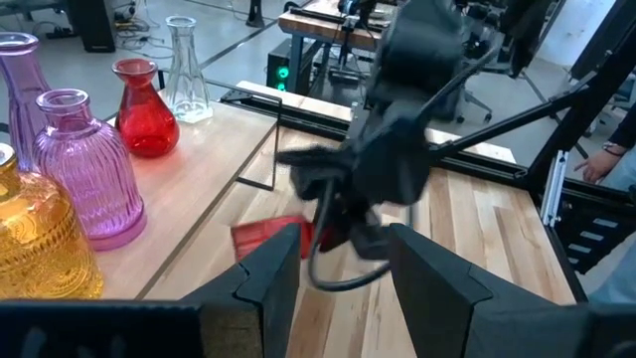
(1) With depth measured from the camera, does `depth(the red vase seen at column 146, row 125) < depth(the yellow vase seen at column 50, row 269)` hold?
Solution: no
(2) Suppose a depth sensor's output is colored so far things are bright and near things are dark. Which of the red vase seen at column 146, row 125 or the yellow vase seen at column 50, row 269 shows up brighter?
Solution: the red vase
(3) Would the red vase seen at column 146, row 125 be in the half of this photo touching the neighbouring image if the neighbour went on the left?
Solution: yes
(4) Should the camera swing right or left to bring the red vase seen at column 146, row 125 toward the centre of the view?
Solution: left
